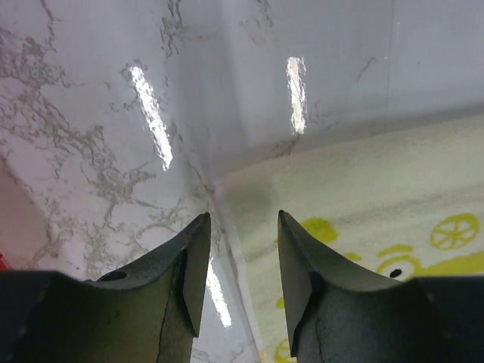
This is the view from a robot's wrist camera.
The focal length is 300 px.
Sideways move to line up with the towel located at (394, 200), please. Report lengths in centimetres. Close to 9.4 centimetres to the right.
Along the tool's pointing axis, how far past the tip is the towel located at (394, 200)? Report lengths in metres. 0.027 metres in the pointing direction.
